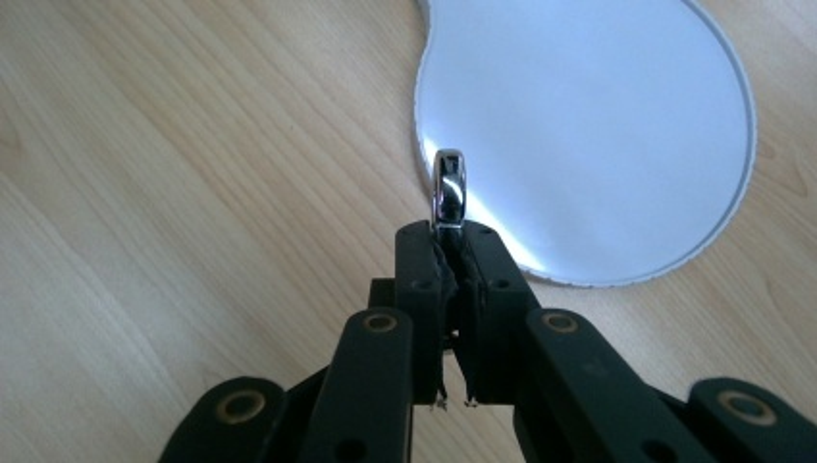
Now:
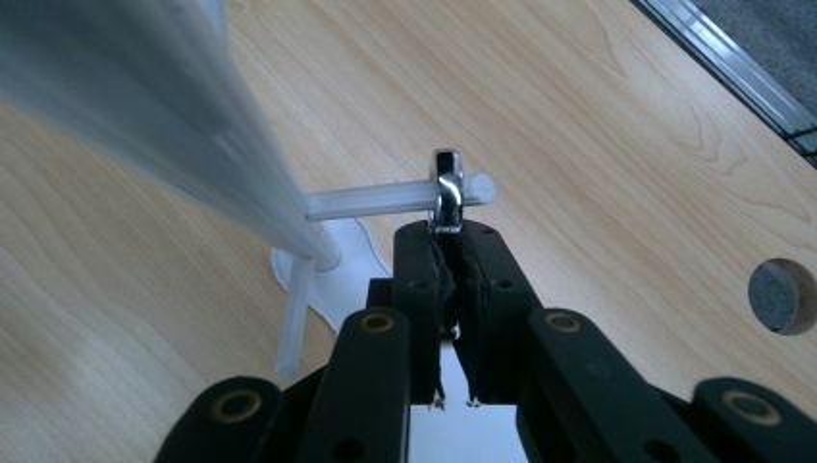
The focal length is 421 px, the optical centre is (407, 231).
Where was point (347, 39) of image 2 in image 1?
out of view
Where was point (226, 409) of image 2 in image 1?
on the gripper
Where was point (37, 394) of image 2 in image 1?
[88, 25]
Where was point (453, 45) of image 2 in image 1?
out of view
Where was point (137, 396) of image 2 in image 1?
[194, 38]
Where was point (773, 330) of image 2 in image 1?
out of view
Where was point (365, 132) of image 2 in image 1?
out of view
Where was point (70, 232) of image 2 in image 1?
out of view
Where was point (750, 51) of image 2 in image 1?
out of view
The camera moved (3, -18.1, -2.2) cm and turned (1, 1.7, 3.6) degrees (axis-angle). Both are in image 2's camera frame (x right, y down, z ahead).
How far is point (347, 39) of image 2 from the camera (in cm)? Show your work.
In image 1: out of view, so can't triangulate
Depth by eye ≈ 27.4 cm
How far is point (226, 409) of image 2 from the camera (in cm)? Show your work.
In image 1: it moves with the camera, so can't triangulate
Depth by eye ≈ 5.5 cm
